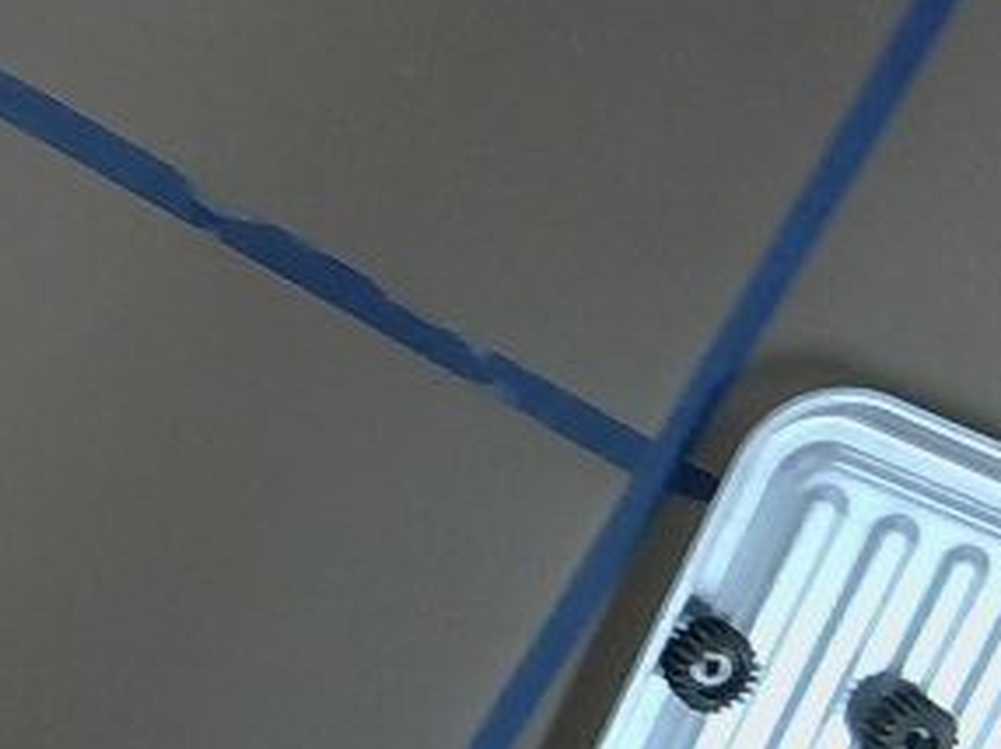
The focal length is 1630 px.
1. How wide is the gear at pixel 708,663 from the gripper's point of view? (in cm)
2.2 cm
